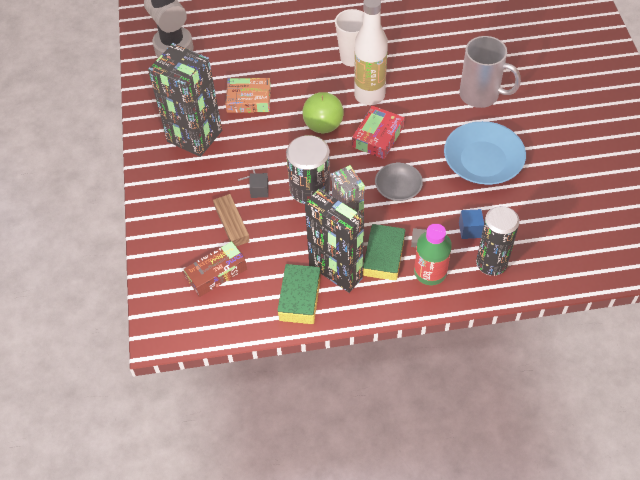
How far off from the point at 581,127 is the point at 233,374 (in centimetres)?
98.2

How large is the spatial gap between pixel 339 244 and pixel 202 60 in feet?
1.367

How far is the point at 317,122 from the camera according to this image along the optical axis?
64.10 inches

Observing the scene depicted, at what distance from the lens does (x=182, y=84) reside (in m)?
1.494

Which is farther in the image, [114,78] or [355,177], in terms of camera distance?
[114,78]

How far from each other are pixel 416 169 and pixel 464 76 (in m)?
0.216

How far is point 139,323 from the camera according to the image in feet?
4.794

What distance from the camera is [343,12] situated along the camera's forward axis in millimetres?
1717

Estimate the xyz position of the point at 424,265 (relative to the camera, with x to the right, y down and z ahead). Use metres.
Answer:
(0.170, 0.041, 1.442)

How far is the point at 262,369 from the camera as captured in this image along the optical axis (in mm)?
2115

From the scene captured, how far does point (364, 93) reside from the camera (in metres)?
1.688

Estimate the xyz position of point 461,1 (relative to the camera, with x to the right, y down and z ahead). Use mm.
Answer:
(298, -502, 1866)

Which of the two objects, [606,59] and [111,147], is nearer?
[606,59]

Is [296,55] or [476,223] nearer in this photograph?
[476,223]

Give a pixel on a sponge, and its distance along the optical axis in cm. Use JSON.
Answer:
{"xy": [299, 294], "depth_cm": 144.1}

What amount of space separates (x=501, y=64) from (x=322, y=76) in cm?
35.5

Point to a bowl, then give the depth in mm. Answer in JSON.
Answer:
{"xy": [398, 181], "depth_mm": 1603}

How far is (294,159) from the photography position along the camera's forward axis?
150.2cm

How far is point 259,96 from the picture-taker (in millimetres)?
1697
